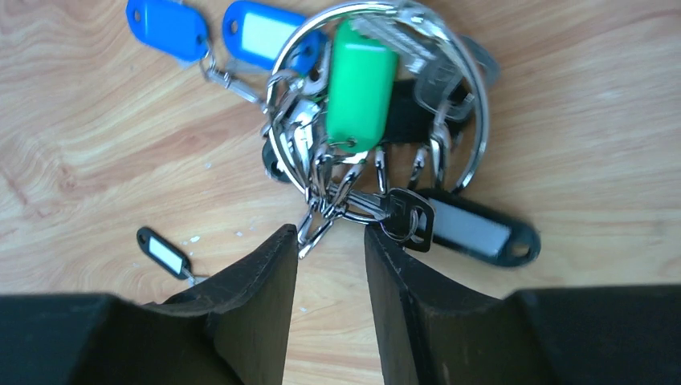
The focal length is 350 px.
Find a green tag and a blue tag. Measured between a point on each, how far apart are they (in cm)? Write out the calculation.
Green tag: pixel (364, 60), depth ≈ 11.4 cm
Blue tag: pixel (169, 26), depth ≈ 15.0 cm
Gap across the image ≈ 8.8 cm
Depth gap = 15.0 − 11.4 = 3.6 cm
Straight-line distance = √(gap across the image² + depth gap²) = √(8.8² + 3.6²) = 9.5 cm
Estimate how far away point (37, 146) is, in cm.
25.2
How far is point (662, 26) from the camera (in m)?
0.089
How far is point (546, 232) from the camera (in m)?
0.119
